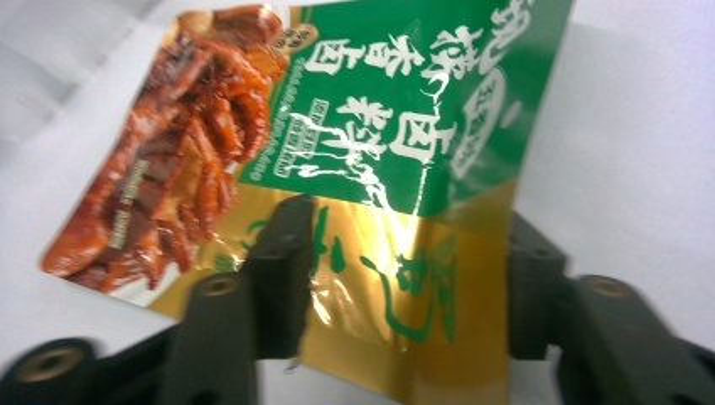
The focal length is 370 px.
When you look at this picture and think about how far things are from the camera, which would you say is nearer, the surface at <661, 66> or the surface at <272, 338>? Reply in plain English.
The surface at <272, 338>, it seems.
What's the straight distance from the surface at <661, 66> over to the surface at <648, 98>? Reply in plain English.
Approximately 1.4 centimetres.
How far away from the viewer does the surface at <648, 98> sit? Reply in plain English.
The surface at <648, 98> sits about 12.5 centimetres away.
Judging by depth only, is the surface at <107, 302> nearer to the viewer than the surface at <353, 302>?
No
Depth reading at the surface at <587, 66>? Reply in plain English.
That's 13.6 centimetres.
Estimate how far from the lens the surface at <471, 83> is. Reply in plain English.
It's roughly 13.0 centimetres from the lens.
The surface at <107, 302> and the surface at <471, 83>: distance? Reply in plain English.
18.2 centimetres or so.
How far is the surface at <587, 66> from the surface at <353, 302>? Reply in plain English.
They're about 12.3 centimetres apart.
